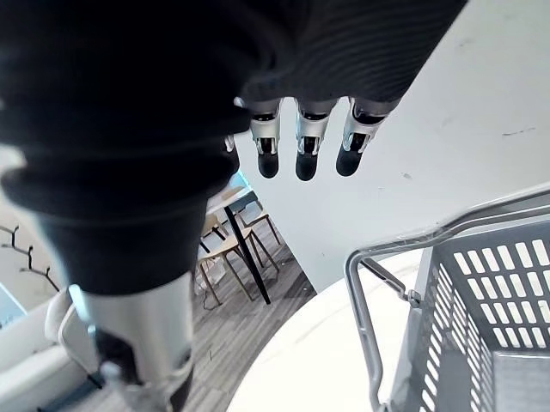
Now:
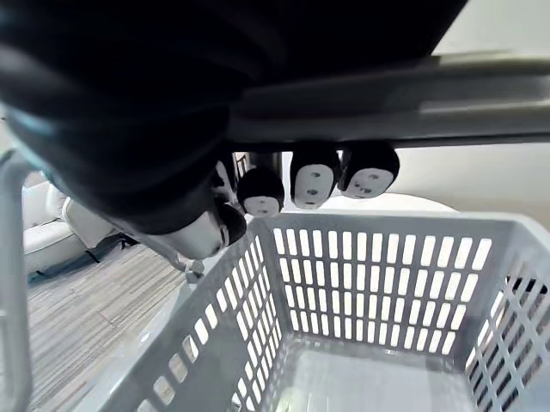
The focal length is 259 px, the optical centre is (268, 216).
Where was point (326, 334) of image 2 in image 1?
out of view
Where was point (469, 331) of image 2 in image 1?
out of view
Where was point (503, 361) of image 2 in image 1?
out of view
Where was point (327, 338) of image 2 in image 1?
out of view
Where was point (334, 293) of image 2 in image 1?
out of view
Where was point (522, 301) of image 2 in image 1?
out of view
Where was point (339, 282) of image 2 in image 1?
out of view
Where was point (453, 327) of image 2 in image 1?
out of view
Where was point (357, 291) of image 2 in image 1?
out of view
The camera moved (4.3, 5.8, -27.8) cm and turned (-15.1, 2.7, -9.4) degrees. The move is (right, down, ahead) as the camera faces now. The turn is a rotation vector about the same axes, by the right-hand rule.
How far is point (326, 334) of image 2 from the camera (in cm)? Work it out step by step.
In image 1: out of view, so can't triangulate
Estimated depth: about 33.9 cm
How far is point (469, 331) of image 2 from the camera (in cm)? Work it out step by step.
In image 1: out of view, so can't triangulate
Estimated depth: about 25.8 cm
